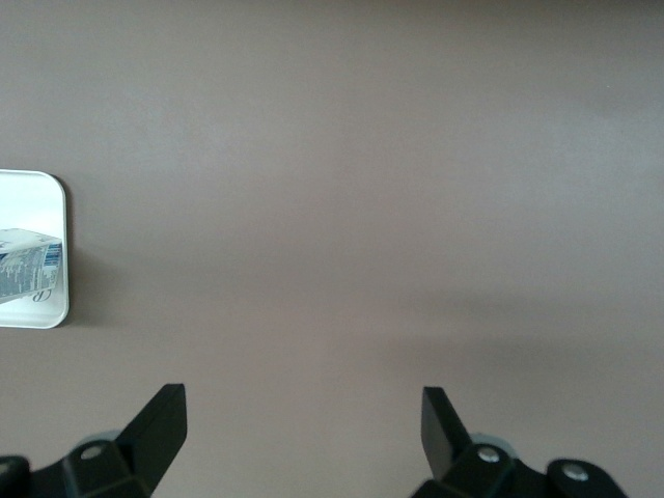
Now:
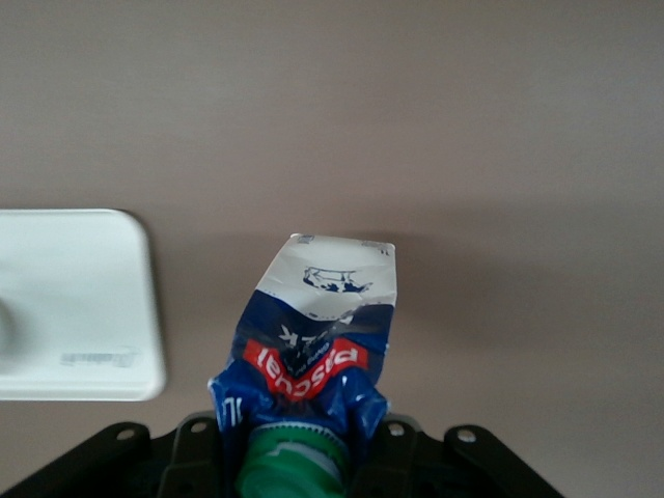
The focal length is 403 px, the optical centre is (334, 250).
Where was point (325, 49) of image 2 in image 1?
[203, 72]
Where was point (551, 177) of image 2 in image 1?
[360, 170]
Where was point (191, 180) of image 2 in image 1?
[104, 155]
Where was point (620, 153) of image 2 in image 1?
[407, 156]
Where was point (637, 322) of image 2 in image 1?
[430, 283]
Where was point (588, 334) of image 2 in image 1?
[395, 291]
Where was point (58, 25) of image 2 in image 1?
[18, 41]
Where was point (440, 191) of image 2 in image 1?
[282, 175]
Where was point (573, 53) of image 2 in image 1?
[370, 87]
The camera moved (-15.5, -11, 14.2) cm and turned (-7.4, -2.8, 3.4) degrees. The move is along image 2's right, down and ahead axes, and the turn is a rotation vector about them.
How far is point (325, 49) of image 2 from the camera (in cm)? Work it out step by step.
Same point in image 1: (203, 72)
Lens distortion: small
Corrected for the turn = (203, 72) rotated by (7.4, 2.8, -3.4) degrees = (204, 17)
Disparity in x = 204 − 325 = -121 px
Pixels from centre = 204 − 334 = -130 px
Depth = (focal length × move right − pixels from centre × move ahead) / disparity = (403 × (-15.5) − (-130) × 14.2) / (-121) = (-6246.5 − (-1846)) / (-121) = -4400.5 / (-121) = 36.4 cm
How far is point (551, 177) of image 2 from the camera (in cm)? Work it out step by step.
Same point in image 1: (360, 170)
Lens distortion: small
Corrected for the turn = (360, 170) rotated by (7.4, 2.8, -3.4) degrees = (375, 112)
Disparity in x = 375 − 551 = -176 px
Pixels from centre = 375 − 334 = 41 px
Depth = (focal length × move right − pixels from centre × move ahead) / disparity = (403 × (-15.5) − 41 × 14.2) / (-176) = (-6246.5 − 582.2) / (-176) = -6828.7 / (-176) = 38.8 cm
